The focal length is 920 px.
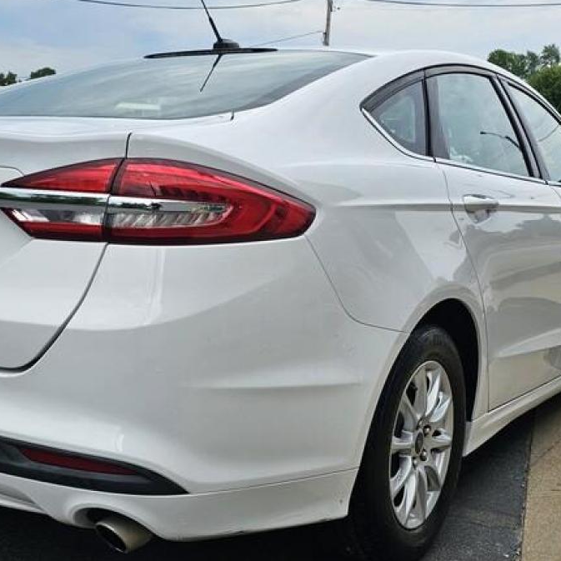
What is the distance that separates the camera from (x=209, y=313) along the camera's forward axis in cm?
203

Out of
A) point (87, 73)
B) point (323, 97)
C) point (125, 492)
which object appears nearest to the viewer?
point (125, 492)

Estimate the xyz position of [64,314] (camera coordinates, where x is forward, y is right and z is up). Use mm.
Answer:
(2033, -486, -77)

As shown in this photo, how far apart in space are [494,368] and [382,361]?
3.15 ft

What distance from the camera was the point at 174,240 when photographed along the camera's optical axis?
79.9 inches

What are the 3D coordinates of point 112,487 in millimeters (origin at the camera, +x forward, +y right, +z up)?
(2016, -373, -460)

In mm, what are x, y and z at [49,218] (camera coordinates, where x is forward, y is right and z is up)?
(2070, -530, 142)

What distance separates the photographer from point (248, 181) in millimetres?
2131

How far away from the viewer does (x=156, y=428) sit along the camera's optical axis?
6.62 ft

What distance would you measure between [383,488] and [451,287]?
64cm

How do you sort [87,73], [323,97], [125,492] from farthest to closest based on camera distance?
[87,73], [323,97], [125,492]

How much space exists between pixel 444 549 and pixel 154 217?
1.68 meters

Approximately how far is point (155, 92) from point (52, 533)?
1479 mm

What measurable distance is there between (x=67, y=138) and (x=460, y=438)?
171cm

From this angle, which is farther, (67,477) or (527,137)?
(527,137)

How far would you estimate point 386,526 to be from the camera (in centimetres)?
264

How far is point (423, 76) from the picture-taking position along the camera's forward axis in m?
3.18

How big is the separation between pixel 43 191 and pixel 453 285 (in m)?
1.32

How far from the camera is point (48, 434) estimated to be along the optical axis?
203cm

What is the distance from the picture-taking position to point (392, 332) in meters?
2.49

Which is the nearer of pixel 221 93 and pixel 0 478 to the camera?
pixel 0 478

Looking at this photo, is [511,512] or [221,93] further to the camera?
[511,512]

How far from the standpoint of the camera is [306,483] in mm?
2307
